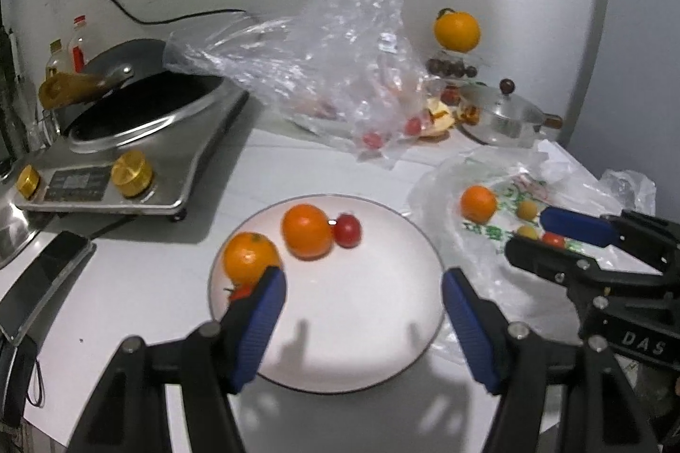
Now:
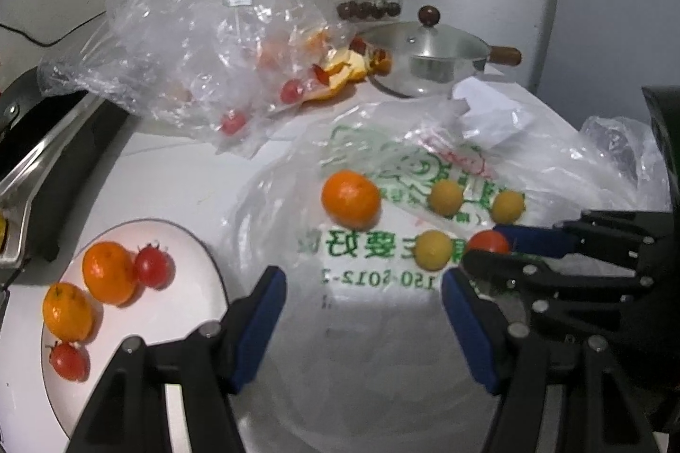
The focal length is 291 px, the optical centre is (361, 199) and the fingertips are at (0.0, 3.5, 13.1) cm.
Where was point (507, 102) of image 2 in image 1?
[563, 157]
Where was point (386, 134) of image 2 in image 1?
[494, 168]
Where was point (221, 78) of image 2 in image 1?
[370, 104]
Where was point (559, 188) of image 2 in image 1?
[591, 212]
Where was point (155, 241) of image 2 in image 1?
[350, 211]
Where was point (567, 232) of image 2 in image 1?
[612, 224]
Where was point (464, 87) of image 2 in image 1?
[542, 145]
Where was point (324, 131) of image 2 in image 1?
[458, 159]
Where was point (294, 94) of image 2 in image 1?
[417, 129]
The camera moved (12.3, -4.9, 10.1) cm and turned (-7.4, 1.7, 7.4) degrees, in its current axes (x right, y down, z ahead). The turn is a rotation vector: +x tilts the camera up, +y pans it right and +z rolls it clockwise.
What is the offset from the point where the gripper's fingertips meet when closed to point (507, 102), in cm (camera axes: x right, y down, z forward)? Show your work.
Same point in image 1: (563, 157)
Lens distortion: too large to triangulate
Estimated depth ≈ 20.3 cm
Right of the camera ≈ 11.8 cm
Down from the camera ≈ -7.8 cm
From the fingertips = (right, down, depth) - fingertips = (11.8, -7.8, 20.3) - (0.0, 3.5, 13.1) = (11.8, -11.3, 7.2) cm
Would closing now pinch that exact spot? no
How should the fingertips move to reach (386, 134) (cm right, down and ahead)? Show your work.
Same point in image 1: (494, 168)
Lens distortion: too large to triangulate
Estimated depth ≈ 20.4 cm
Right of the camera ≈ 1.8 cm
Down from the camera ≈ -4.7 cm
From the fingertips = (right, down, depth) - fingertips = (1.8, -4.7, 20.4) - (0.0, 3.5, 13.1) = (1.8, -8.2, 7.3) cm
Would closing now pinch that exact spot? no
